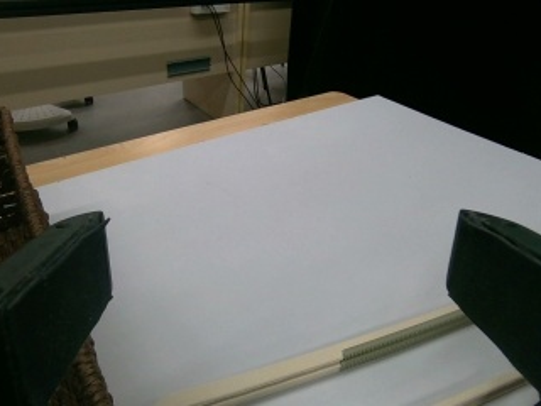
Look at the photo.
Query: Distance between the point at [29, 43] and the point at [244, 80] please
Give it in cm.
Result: 92.9 centimetres
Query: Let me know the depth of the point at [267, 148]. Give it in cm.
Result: 52.6 centimetres
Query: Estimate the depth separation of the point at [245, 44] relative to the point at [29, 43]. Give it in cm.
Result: 51.5 centimetres
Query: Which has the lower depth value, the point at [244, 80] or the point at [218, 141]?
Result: the point at [218, 141]
